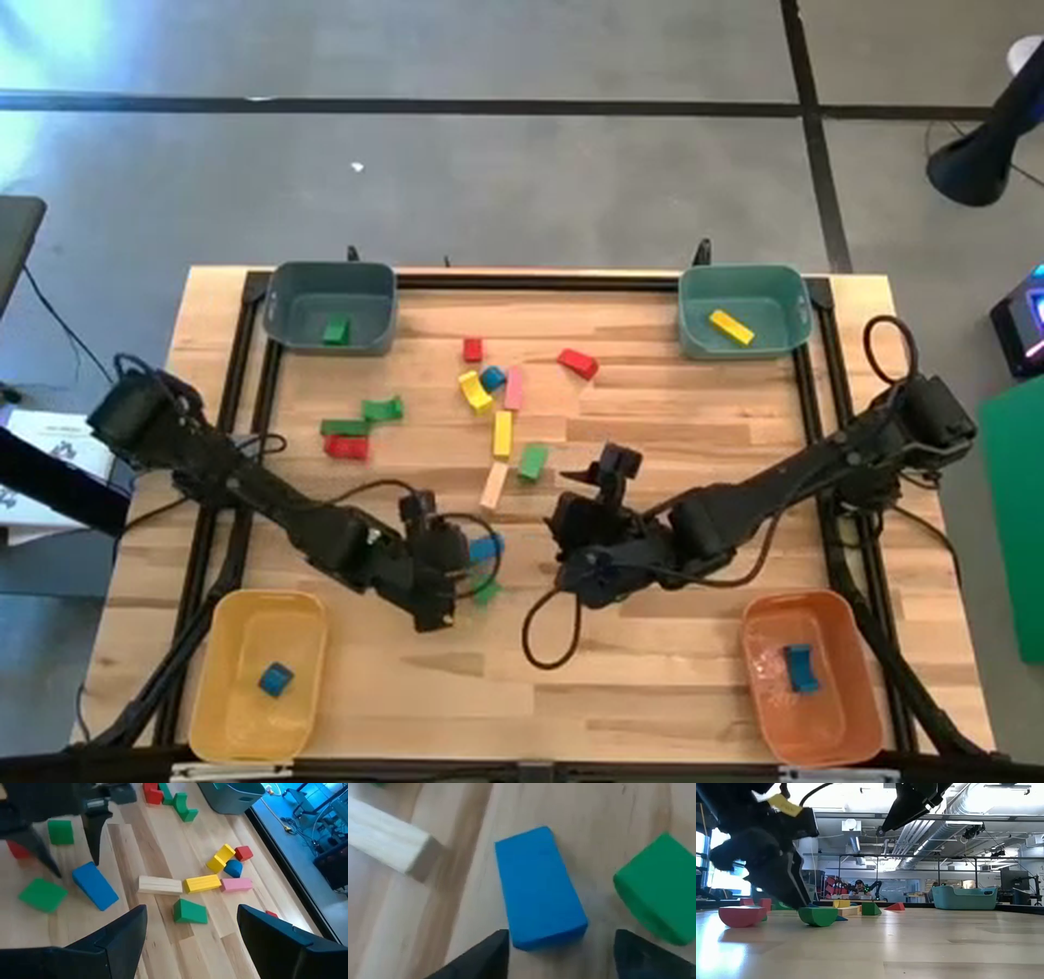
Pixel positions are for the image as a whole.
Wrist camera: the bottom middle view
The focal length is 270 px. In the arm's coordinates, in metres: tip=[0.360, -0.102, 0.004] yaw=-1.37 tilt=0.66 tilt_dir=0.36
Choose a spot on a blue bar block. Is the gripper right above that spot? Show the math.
Blue bar block: at (539, 898)
Spot straight below the gripper: (564, 942)
Gap right in the picture ~ -0.010 m
Gap up in the picture ~ 0.018 m
Picture right, in the arm's axes = (cos(yaw), sin(yaw)) = (cos(-1.37), sin(-1.37)) = (0.199, -0.980)
Picture up, in the arm's axes = (-sin(yaw), cos(yaw)) = (0.980, 0.199)
Move = gap right * picture right + gap up * picture up = -0.010 * (0.199, -0.980) + 0.018 * (0.980, 0.199) = (0.016, 0.013) m
Target = tip + move = (0.360, -0.102) + (0.016, 0.013) = (0.376, -0.089) m
Length of the move = sqrt(0.016**2 + 0.013**2) = 0.021 m
Lined up (within 0.02 m)? 0.021 >= 0.02, so no
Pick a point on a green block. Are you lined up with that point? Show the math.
Green block: at (674, 898)
Spot straight below the gripper: (564, 942)
Gap right in the picture ~ 0.044 m
Gap up in the picture ~ 0.016 m
Picture right, in the arm's axes = (cos(yaw), sin(yaw)) = (cos(-1.37), sin(-1.37)) = (0.199, -0.980)
Picture up, in the arm's axes = (-sin(yaw), cos(yaw)) = (0.980, 0.199)
Move = gap right * picture right + gap up * picture up = 0.044 * (0.199, -0.980) + 0.016 * (0.980, 0.199) = (0.024, -0.040) m
Target = tip + move = (0.360, -0.102) + (0.024, -0.040) = (0.384, -0.142) m
Length of the move = sqrt(0.024**2 + (-0.040)**2) = 0.047 m
Lined up (within 0.02 m)? 0.047 >= 0.02, so no
